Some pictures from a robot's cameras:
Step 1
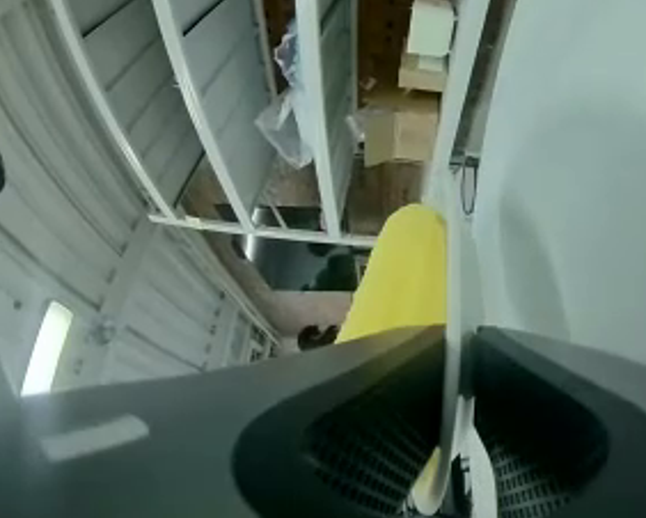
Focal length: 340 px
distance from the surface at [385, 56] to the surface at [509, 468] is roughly 156.5 cm
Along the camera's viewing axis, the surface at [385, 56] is 133.2 cm out.
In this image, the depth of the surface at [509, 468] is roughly 9.1 cm.
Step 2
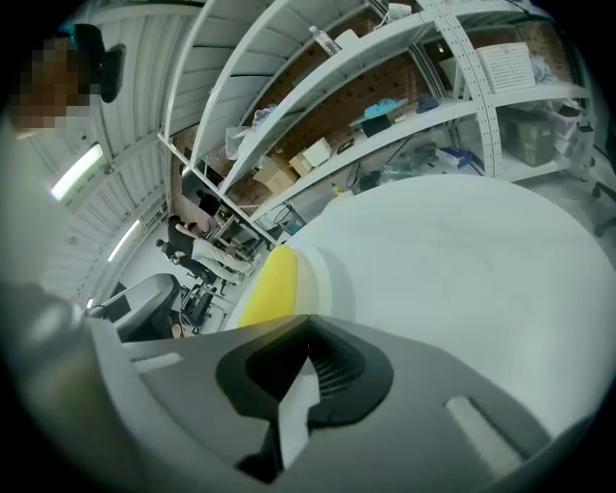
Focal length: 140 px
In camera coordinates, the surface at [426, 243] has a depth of 11.0 cm.
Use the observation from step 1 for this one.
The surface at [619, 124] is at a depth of 7.2 cm.
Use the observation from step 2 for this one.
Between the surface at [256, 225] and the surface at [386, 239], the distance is 150.2 cm.
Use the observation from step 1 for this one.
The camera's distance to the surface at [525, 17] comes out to 14.1 cm.
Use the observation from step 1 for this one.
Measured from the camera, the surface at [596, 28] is 7.7 cm away.
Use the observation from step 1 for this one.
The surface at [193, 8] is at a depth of 91.7 cm.
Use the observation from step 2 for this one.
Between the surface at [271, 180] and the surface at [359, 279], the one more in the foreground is the surface at [359, 279].
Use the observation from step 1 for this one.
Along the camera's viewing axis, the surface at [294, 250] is 230.8 cm out.
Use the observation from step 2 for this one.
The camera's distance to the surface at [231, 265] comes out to 178.1 cm.
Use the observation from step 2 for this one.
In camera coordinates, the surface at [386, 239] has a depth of 14.3 cm.
